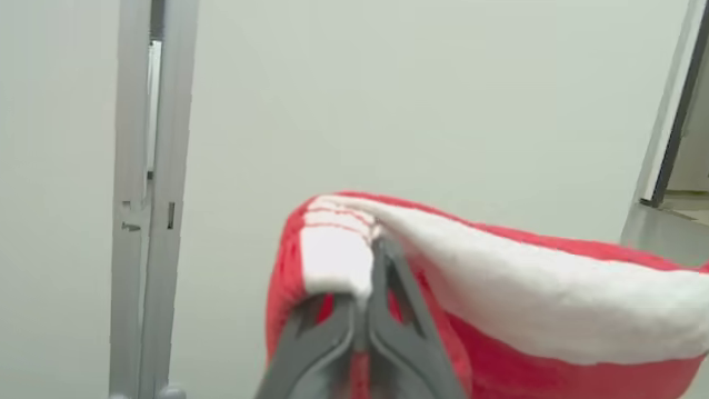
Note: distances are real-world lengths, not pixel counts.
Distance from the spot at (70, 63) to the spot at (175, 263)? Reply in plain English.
About 26.5 cm.

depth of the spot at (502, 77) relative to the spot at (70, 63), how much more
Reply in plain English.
That's about 32.9 cm.

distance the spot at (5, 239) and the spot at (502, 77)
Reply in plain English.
74.5 cm or so.

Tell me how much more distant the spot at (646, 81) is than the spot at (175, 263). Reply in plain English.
Approximately 40.8 cm.

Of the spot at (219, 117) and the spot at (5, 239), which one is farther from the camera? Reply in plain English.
The spot at (219, 117) is further.

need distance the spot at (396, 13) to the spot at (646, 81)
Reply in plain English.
Roughly 62.3 cm in a straight line.

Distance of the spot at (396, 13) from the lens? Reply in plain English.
76.5 cm or so.

